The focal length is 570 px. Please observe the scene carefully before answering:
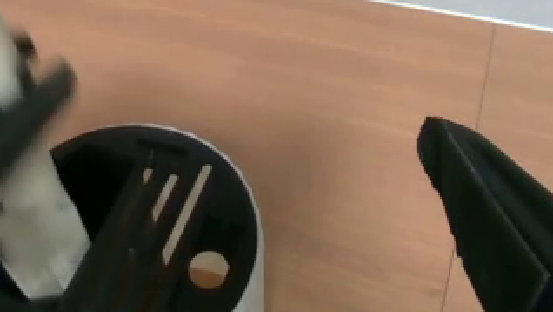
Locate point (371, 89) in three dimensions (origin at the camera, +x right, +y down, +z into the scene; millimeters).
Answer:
(101, -74, 658)

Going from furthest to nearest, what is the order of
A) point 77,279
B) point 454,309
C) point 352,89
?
1. point 352,89
2. point 454,309
3. point 77,279

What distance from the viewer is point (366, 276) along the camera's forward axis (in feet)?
1.688

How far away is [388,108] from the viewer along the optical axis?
64.3 centimetres

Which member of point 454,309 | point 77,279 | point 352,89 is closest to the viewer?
point 77,279

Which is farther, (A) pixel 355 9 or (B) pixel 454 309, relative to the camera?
(A) pixel 355 9

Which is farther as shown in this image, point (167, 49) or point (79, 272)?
point (167, 49)

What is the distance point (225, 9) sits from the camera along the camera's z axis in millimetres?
721

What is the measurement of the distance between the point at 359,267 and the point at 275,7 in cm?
35.3

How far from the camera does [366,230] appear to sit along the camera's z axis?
0.543 meters

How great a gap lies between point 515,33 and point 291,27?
0.247 m

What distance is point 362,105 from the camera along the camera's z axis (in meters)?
0.647

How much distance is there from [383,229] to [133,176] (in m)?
0.304

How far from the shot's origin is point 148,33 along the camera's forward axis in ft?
2.314

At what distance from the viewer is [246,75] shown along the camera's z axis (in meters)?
0.676

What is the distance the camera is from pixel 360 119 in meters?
0.634

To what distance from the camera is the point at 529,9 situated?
0.673 m

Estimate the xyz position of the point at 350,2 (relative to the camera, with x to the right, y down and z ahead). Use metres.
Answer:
(0.085, -0.184, 0.707)

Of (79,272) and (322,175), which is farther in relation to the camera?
(322,175)

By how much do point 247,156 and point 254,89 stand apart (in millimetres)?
100

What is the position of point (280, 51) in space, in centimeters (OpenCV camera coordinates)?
(0.3, -12.5, 69.0)

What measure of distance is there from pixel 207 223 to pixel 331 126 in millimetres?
351

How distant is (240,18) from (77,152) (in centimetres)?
44.7
